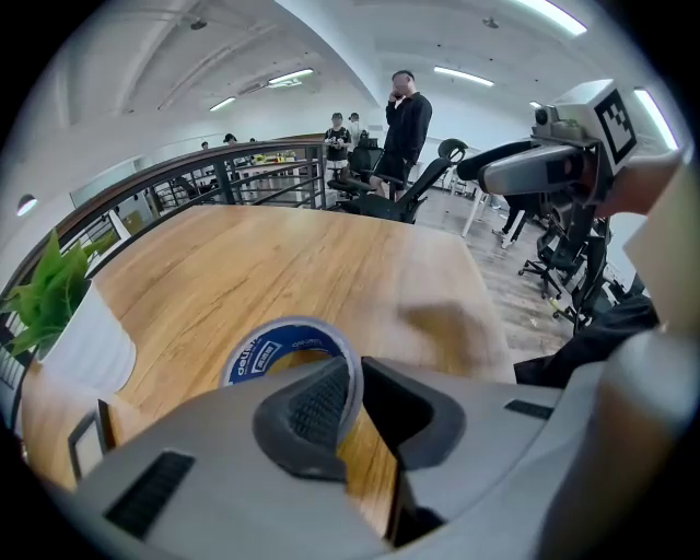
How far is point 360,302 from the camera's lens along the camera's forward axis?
0.620ft

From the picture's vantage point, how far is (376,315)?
17.5 centimetres

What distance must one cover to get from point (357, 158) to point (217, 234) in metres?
2.362

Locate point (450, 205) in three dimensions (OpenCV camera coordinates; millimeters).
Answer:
(2174, -1615, 3156)

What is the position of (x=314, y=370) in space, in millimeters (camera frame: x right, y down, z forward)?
(-21, 53, 87)

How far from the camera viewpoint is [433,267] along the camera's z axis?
0.811ft

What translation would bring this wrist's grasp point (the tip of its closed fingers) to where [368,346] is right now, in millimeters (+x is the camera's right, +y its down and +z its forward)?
(8, 11, 39)

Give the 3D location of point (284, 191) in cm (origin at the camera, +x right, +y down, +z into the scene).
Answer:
(-55.8, -72.6, 124.3)

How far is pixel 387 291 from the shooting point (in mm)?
203

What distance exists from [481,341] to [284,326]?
202mm

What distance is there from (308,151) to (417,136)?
1156 mm

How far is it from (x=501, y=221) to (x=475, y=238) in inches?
77.32

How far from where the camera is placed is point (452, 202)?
130.13 inches

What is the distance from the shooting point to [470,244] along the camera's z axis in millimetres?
1851

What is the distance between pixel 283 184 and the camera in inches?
80.05

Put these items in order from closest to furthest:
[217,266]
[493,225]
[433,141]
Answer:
[217,266] → [493,225] → [433,141]

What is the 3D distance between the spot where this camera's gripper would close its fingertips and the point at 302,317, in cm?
5.4

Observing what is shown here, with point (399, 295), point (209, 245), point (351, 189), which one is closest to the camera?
point (399, 295)

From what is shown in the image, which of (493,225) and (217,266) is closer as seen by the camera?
(217,266)

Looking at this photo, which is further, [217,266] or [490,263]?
[490,263]

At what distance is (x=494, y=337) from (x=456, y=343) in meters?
0.059

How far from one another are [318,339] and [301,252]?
0.172 meters

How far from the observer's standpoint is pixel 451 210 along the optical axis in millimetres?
2839

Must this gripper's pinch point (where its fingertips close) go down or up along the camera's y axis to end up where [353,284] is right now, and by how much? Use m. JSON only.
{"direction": "up", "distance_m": 0.045}

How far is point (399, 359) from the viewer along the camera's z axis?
13.8cm

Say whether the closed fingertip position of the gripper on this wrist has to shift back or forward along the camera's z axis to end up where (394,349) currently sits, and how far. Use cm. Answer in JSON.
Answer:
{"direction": "forward", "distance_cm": 3.6}

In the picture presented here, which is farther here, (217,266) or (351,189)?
(351,189)
